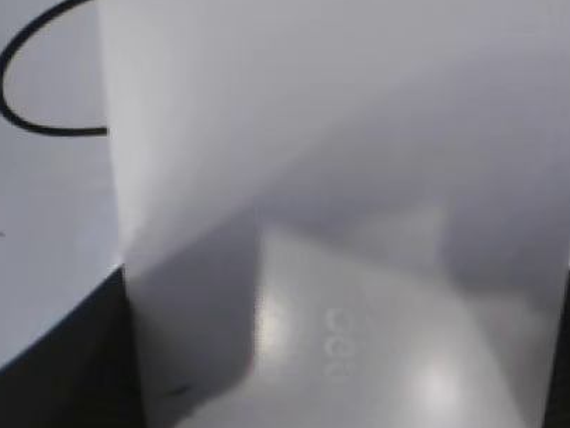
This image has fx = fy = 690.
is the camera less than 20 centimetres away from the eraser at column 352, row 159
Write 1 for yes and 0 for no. 1
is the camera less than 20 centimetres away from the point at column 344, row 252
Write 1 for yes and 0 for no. 1
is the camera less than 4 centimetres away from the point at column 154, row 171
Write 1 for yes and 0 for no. 0
